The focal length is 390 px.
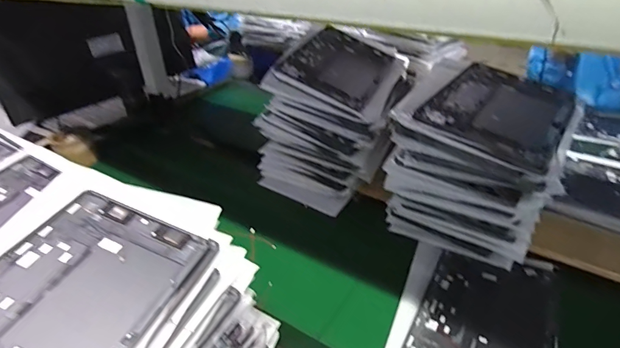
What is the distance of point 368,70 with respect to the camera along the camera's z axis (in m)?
0.78

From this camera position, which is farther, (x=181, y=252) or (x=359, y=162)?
(x=359, y=162)

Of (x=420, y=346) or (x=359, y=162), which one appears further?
(x=359, y=162)

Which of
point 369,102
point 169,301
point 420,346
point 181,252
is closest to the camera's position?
point 169,301

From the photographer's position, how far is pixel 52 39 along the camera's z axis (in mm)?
874

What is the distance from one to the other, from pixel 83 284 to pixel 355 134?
1.501ft

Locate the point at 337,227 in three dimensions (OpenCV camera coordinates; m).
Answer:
(0.071, 0.141, 1.029)

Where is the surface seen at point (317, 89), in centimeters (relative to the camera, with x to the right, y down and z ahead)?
(1.2, -14.2, 66.1)

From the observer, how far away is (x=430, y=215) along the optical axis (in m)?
0.62

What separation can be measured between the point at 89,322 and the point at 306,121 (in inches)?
18.32

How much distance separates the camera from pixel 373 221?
0.99 metres

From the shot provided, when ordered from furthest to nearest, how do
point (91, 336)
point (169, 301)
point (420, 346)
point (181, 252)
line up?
point (420, 346)
point (181, 252)
point (169, 301)
point (91, 336)

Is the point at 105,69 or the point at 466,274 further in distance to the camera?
the point at 105,69

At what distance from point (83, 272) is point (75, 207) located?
0.09 metres

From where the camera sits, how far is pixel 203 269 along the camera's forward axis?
1.335ft

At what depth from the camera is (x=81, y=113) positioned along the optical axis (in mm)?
1028

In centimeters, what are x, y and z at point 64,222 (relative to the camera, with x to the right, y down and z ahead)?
(-26.2, 5.2, 42.0)

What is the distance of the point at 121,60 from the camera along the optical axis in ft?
3.31

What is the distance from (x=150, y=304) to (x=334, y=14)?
0.30 metres

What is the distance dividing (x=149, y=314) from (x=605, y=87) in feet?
4.08

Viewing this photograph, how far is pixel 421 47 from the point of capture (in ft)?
3.20

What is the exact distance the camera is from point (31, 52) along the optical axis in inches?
34.06

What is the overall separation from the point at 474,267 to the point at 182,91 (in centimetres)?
93.9
